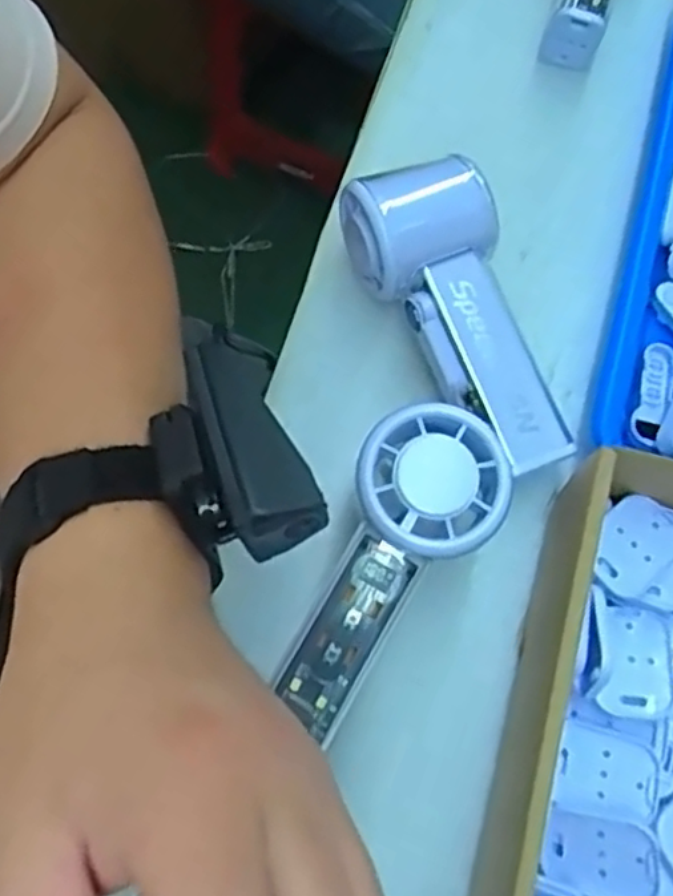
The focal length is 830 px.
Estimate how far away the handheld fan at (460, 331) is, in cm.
37.1
